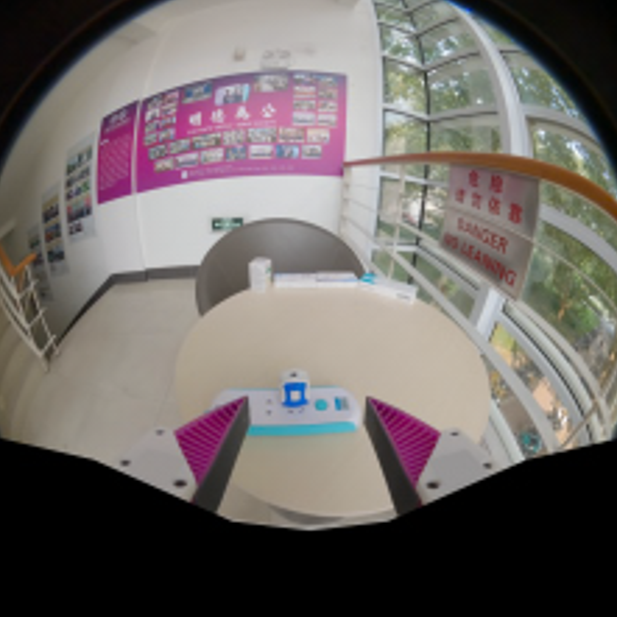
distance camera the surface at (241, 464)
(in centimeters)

Maybe 23.3 cm.

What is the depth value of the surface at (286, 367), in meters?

0.387 m.

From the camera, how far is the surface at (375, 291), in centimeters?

About 62.9 cm from the camera.

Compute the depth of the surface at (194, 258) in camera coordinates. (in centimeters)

Maybe 242.8 cm.

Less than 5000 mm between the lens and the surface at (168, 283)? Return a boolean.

true

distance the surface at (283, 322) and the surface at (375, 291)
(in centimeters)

27.2 cm

